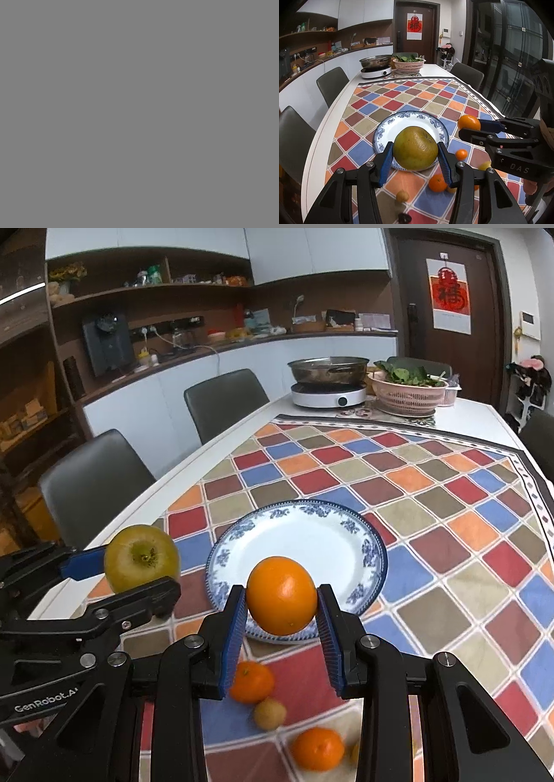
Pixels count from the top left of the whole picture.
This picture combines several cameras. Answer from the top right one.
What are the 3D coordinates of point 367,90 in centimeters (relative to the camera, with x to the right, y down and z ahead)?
(-27.7, -15.4, 55.3)

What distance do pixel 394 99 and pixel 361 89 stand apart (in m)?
0.259

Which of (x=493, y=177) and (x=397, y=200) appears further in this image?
(x=397, y=200)

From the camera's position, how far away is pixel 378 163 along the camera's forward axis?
7.8 centimetres

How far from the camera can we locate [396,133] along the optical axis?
1.039 feet

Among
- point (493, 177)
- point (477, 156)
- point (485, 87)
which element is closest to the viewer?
point (493, 177)

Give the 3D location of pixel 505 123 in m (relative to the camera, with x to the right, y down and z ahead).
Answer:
(0.138, 0.010, 0.119)

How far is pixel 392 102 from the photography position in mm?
457

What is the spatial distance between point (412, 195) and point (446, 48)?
2287 millimetres

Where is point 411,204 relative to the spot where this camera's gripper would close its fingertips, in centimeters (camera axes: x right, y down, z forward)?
(-0.8, 14.7, 3.5)

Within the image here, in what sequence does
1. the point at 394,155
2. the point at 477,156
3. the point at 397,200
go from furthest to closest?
the point at 477,156, the point at 397,200, the point at 394,155

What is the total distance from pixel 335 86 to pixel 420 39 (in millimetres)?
2066

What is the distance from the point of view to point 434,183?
18.1 cm

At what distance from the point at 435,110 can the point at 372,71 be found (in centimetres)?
53.8

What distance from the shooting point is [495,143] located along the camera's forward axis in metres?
0.084

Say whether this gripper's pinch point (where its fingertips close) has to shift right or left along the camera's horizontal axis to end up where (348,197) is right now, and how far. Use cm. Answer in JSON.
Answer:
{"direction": "left", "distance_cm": 4.9}

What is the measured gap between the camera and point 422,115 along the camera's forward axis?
369 millimetres

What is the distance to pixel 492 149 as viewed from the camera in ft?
0.270

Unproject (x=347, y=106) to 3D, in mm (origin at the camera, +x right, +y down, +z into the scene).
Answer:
(-323, -49, 426)

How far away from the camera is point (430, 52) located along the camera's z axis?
2.125 metres

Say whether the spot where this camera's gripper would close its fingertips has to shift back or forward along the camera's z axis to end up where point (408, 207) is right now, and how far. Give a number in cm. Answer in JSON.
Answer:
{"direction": "forward", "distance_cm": 3.0}

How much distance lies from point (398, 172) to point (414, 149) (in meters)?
0.172

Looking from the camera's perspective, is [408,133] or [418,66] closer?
[408,133]

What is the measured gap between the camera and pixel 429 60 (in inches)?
87.96

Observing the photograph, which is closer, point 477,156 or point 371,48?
point 477,156

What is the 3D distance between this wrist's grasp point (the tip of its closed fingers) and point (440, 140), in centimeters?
17.8

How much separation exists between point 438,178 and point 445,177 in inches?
5.27
